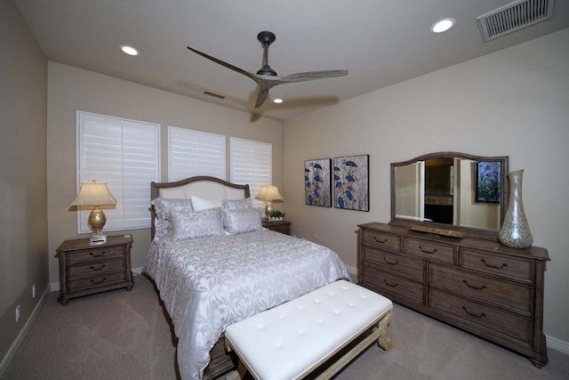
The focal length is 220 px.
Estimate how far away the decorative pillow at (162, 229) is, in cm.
313.7
